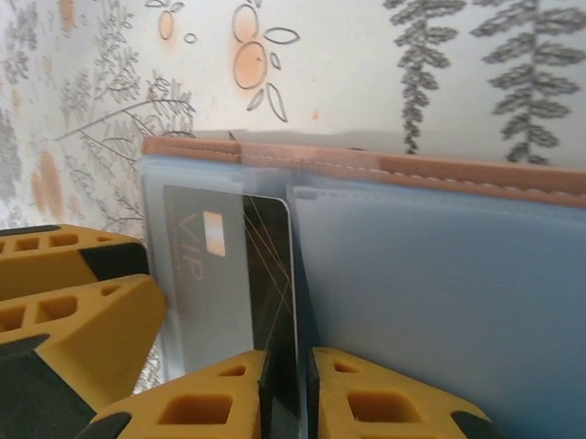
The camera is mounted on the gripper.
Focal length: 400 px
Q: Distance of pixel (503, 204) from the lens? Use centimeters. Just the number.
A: 5.9
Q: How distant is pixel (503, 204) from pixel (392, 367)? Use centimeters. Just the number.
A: 3.9
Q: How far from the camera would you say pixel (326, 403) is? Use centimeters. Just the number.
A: 6.7
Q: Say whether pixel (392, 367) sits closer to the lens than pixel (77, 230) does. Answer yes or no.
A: yes
